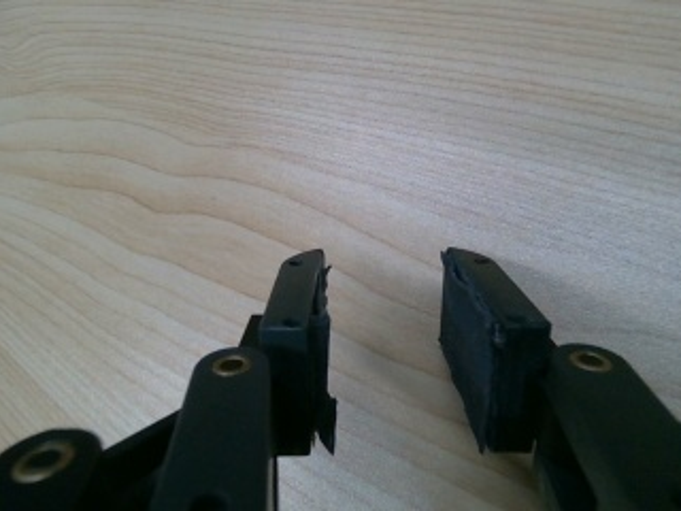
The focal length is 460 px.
What's the distance to the surface at (471, 467) from the camera position (centimeters)? Round it. 10
Length of the straight line joining the surface at (471, 467) and the surface at (92, 273) (centimeters)? Round it. 14
which is deeper the surface at (381, 352) or the surface at (73, 43) surface at (73, 43)
how far is the surface at (73, 43) from the surface at (50, 211) in real life
In centimeters, please. Round it. 9
